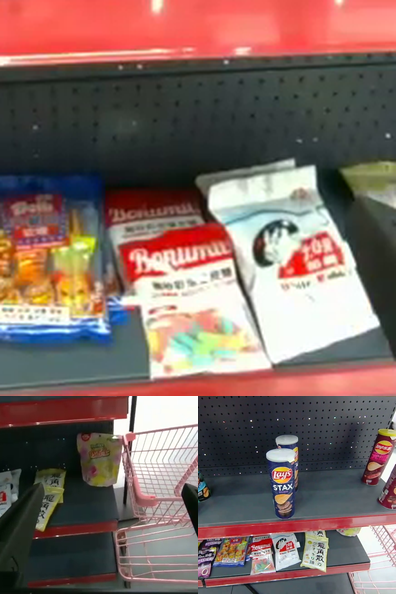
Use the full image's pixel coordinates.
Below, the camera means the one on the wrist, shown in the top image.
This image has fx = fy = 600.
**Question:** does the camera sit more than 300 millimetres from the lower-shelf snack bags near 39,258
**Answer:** Yes

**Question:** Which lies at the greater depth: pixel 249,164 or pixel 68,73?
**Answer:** Pixel 249,164

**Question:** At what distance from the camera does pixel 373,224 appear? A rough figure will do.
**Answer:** Approx. 129 millimetres

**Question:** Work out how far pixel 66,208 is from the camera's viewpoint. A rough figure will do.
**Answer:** Approx. 710 millimetres

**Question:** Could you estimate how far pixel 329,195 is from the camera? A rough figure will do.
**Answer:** Approx. 848 millimetres

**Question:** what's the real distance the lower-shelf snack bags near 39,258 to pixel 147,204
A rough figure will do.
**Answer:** Approx. 177 millimetres

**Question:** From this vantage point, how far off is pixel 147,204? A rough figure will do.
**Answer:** Approx. 773 millimetres

